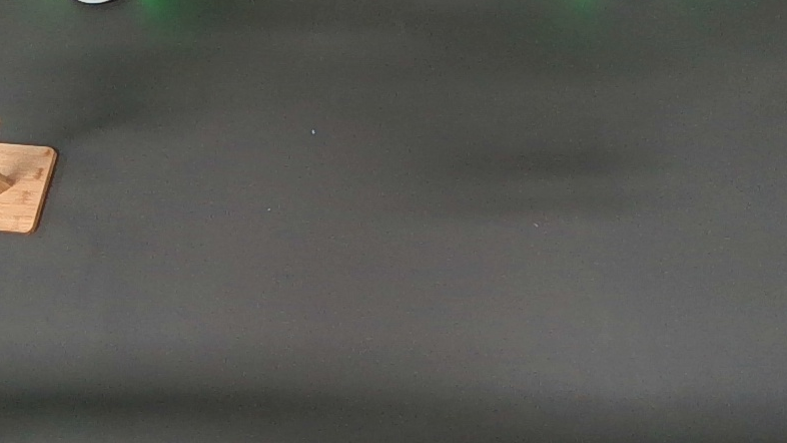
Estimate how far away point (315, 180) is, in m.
1.12
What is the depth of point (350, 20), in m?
1.22
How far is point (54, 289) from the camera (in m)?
1.07
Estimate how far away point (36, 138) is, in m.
1.17
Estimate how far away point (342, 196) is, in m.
1.11
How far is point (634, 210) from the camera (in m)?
1.07
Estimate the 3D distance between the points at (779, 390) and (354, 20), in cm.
91.0
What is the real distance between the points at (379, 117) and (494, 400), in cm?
50.4
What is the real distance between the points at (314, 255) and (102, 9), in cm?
64.6
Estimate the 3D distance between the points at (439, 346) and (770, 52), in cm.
79.8
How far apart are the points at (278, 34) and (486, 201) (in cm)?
49.3
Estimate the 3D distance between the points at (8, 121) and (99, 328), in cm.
43.2
